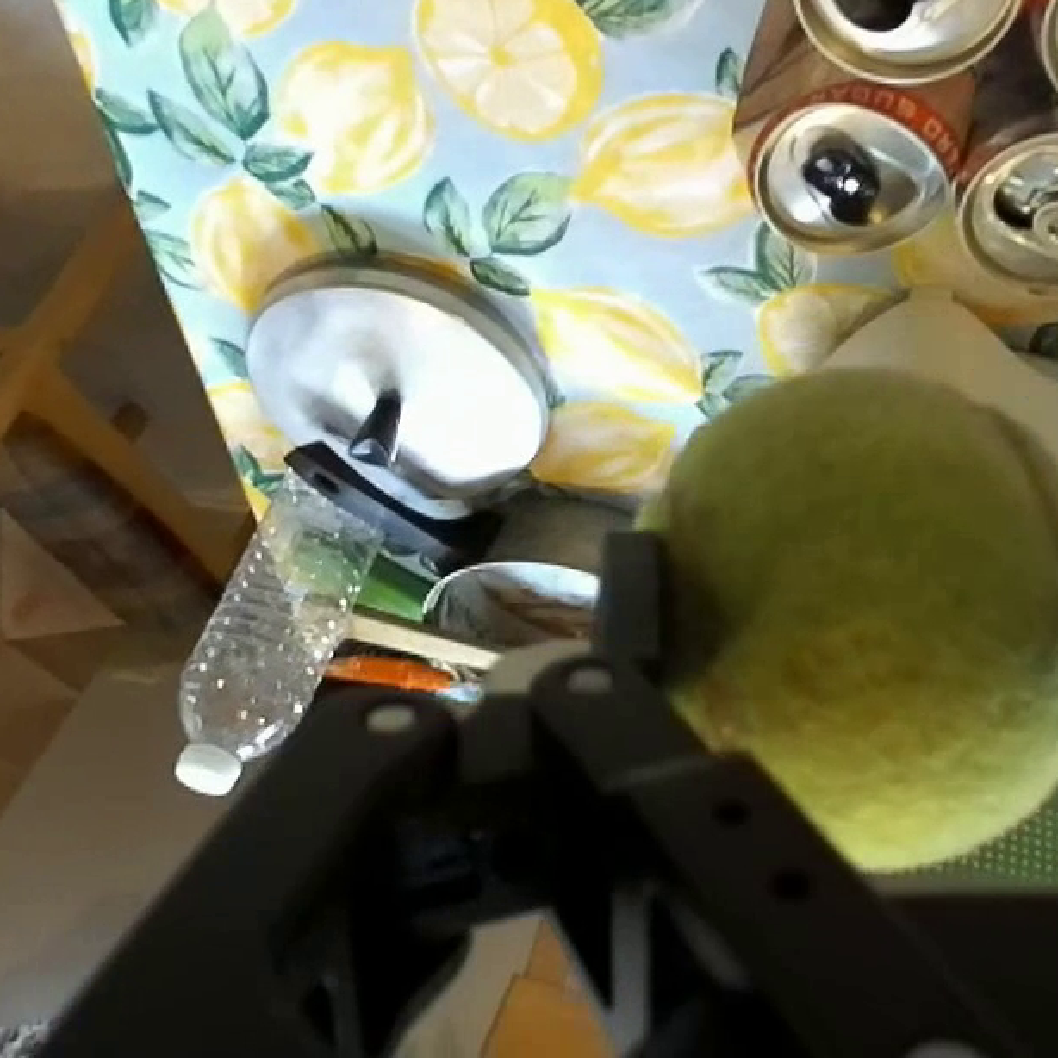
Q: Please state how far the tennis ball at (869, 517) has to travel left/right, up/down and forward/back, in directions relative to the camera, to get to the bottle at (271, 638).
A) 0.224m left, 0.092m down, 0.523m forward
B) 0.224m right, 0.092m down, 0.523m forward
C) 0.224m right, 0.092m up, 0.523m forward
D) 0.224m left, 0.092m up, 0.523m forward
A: A) 0.224m left, 0.092m down, 0.523m forward
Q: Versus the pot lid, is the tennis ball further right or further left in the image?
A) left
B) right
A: B) right
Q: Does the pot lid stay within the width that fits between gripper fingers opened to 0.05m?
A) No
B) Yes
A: A) No
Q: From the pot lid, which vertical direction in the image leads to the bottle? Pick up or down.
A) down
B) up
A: A) down
